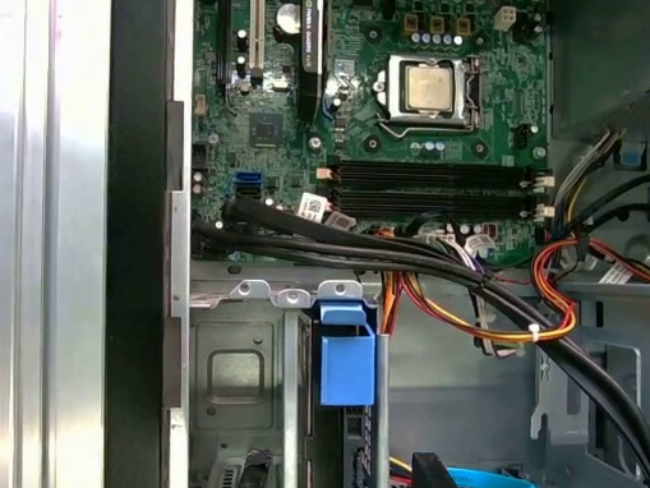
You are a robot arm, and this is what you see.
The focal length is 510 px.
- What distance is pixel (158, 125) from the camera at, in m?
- 0.172 m
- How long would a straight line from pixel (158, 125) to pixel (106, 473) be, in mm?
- 118 mm
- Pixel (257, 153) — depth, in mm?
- 332 mm
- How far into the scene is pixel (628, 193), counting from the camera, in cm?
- 37.3 cm
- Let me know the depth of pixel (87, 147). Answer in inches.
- 13.3 in
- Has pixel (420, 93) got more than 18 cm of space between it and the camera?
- yes
